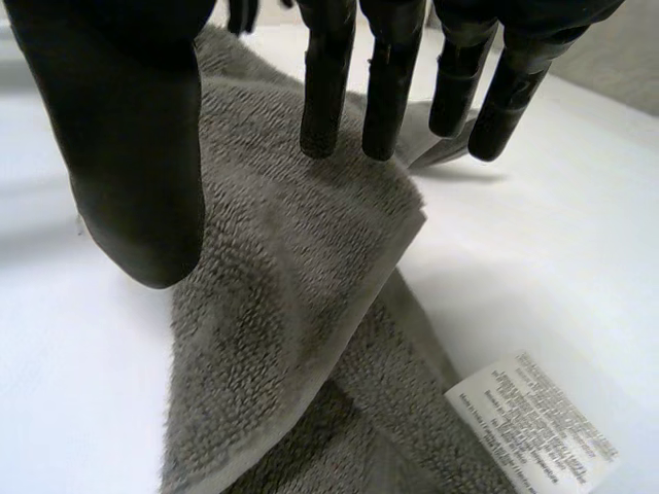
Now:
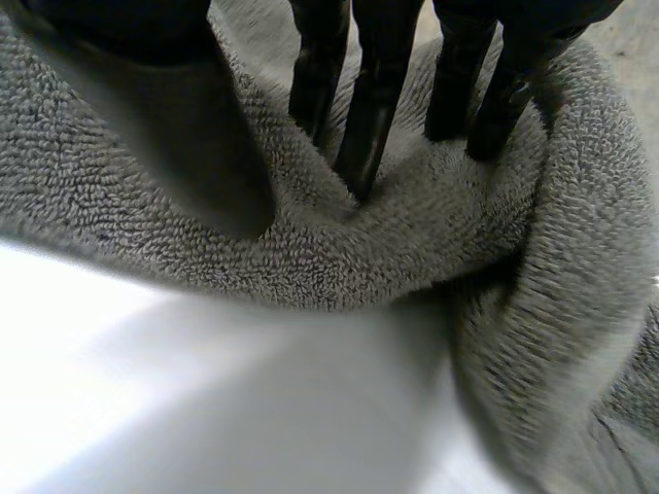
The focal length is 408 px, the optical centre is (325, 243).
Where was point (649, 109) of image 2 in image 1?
out of view
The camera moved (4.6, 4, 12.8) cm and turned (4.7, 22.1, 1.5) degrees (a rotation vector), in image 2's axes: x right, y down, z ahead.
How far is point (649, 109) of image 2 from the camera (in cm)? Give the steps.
In image 1: out of view, so can't triangulate
Depth by eye ≈ 48.1 cm
